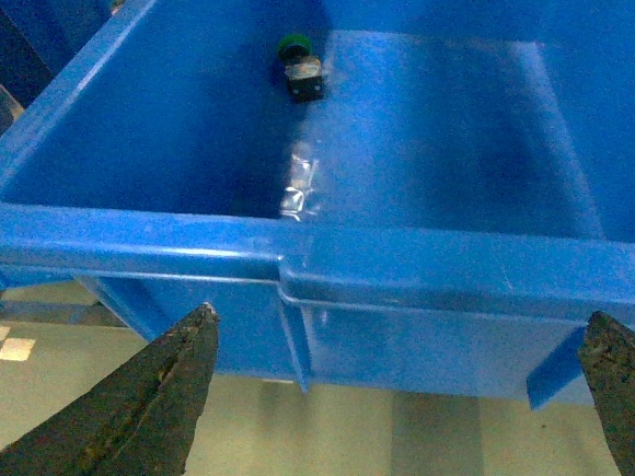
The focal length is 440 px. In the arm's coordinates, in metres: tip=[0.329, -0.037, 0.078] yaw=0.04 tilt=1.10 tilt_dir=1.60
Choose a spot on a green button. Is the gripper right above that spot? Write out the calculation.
Green button: pixel (298, 64)
Spot straight below the gripper: (368, 436)
Error right in the image ≈ -0.077 m
Error up in the image ≈ 0.358 m
Image right, in the arm's axes = (cos(yaw), sin(yaw)) = (cos(0.04), sin(0.04)) = (0.999, 0.040)
Image up, in the arm's axes = (-sin(yaw), cos(yaw)) = (-0.040, 0.999)
Move = error right · image right + error up · image up = -0.077 · (0.999, 0.040) + 0.358 · (-0.040, 0.999) = (-0.091, 0.355) m
Goal = tip + move = (0.329, -0.037) + (-0.091, 0.355) = (0.238, 0.318) m
Distance to move = √((-0.091)² + 0.355²) = 0.366 m
Lined up (within 0.02 m)? 0.366 ≥ 0.02, so no
